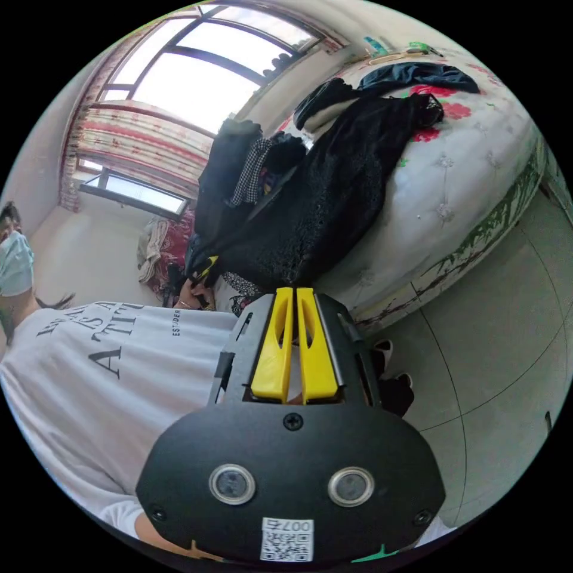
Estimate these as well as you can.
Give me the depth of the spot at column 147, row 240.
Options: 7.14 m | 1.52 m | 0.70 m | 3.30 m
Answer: 1.52 m
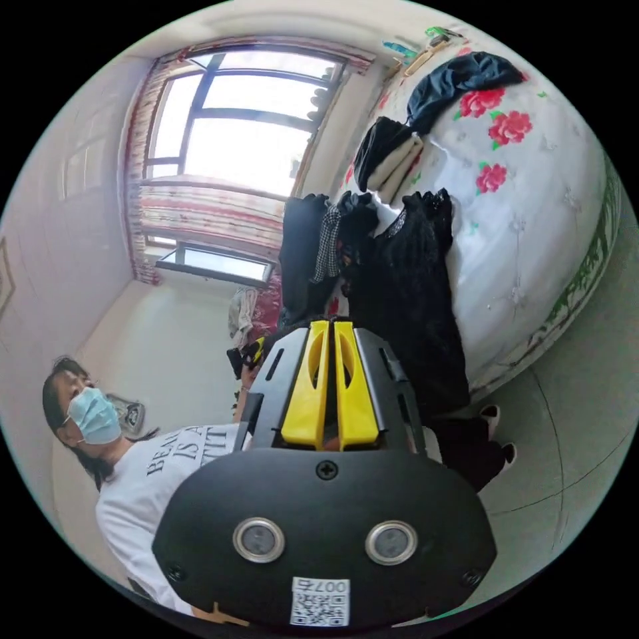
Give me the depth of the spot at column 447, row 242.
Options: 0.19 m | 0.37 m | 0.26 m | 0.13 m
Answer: 0.37 m
